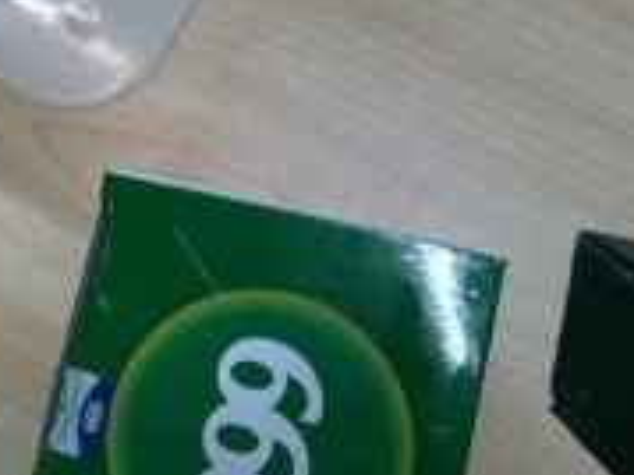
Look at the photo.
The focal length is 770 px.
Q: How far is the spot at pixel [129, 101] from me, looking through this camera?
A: 219 millimetres
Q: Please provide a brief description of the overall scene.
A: A glossy green box bearing a circular emblem with large white numerals lies on a light wood-grain surface. A black, hard-edged object is partly visible at the right, and a pale, rounded, shiny object is partly visible at the upper left.
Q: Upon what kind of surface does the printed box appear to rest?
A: A light wood-grain surface
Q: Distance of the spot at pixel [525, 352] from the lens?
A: 221 millimetres
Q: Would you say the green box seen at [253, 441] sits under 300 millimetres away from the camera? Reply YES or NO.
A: YES
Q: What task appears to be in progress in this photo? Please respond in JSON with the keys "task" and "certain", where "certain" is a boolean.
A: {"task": "possibly approaching or handling a green box", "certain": false}
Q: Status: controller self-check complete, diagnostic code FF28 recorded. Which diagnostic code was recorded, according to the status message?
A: FF28
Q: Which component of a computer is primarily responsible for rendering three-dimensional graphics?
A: The graphics processing unit (GPU)
